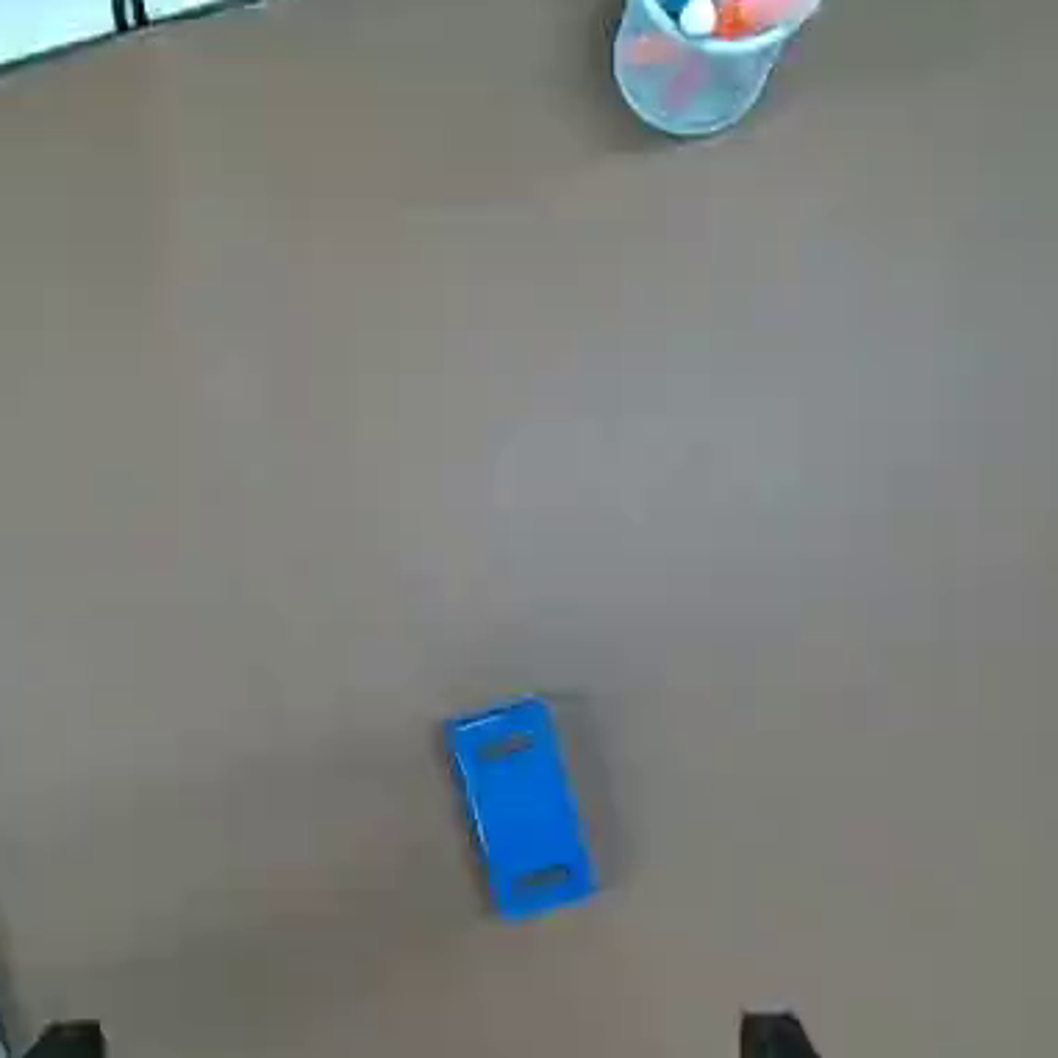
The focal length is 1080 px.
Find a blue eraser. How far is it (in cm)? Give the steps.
Pixel: (504, 751)
Edges: (493, 709), (549, 907)
Size in pixels = √((549 − 493)² + (907 − 709)²) = 206 px
True size ≈ 10.7 cm
Depth = focal length × true size ÷ size in pixels = 1080 × 10.7 ÷ 206 = 56.1 cm
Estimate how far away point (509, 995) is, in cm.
59.7
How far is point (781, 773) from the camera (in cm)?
58.4
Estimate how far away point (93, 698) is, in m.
0.595
